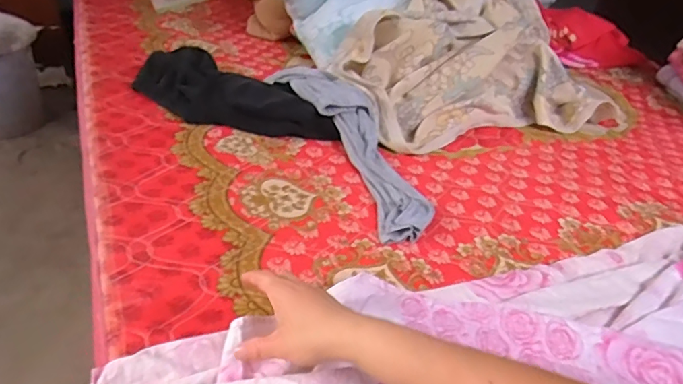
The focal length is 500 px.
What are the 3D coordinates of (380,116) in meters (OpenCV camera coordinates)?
(0.082, -0.160, 1.054)

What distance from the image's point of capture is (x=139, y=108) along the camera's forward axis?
3.383 ft

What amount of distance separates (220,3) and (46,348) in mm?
1297

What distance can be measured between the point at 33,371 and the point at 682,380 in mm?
1166

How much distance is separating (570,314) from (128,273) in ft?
1.881

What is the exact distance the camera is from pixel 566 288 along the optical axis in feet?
2.252

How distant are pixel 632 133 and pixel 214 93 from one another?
1.138 metres

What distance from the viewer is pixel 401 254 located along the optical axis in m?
0.743

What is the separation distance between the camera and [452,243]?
79.4 cm

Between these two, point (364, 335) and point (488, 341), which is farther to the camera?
point (488, 341)

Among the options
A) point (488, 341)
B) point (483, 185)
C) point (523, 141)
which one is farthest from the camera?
point (523, 141)

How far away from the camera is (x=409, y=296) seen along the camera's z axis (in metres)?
0.637

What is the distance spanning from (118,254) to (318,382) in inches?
14.05

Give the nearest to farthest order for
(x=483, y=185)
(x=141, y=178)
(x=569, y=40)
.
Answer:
(x=141, y=178), (x=483, y=185), (x=569, y=40)

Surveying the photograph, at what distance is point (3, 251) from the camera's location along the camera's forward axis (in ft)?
4.267

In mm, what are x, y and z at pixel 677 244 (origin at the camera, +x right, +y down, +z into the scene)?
(581, 90, 857)

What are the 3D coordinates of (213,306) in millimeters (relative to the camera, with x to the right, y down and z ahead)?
(-157, 141, 607)

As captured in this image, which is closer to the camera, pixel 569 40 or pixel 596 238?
pixel 596 238

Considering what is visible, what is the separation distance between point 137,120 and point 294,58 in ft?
1.899

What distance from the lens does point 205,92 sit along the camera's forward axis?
103.0 centimetres

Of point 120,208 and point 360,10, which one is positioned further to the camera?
point 360,10

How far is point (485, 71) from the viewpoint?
1213 mm

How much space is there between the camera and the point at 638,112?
1.551 meters
